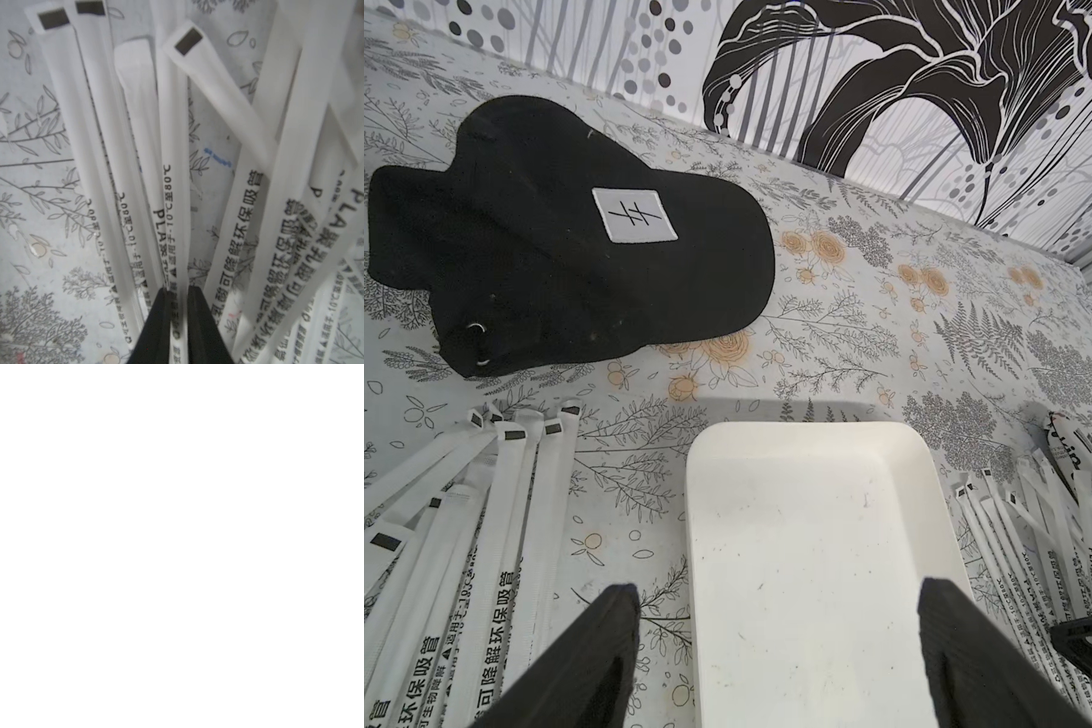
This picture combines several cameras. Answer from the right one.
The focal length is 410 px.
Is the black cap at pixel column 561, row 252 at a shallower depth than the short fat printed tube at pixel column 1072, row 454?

Yes.

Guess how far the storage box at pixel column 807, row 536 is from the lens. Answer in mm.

270 mm.

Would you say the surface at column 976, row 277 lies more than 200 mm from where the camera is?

Yes.

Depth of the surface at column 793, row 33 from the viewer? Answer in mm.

397 mm.

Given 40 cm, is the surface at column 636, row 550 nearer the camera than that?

Yes.

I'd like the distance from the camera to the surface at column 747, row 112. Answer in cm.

45.2 cm.

